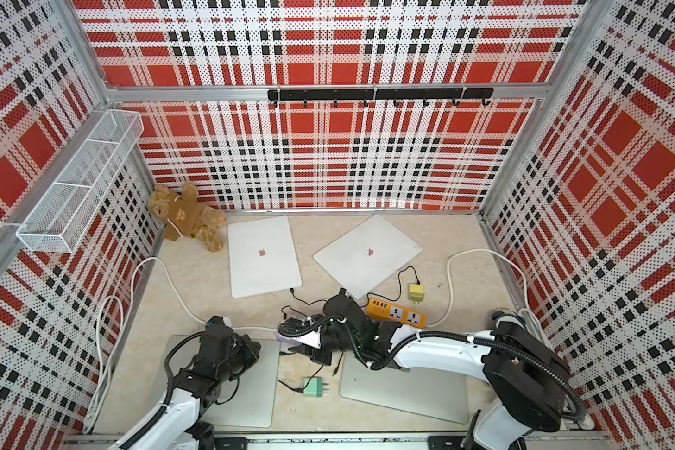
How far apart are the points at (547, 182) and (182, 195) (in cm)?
111.0
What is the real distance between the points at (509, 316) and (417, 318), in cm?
24.8
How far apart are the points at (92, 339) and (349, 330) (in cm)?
68.1
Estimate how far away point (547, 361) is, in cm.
47.1
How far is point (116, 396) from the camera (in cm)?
83.7
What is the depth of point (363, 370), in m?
0.862
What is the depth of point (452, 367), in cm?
52.7
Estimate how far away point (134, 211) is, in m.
1.086
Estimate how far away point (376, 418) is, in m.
0.810
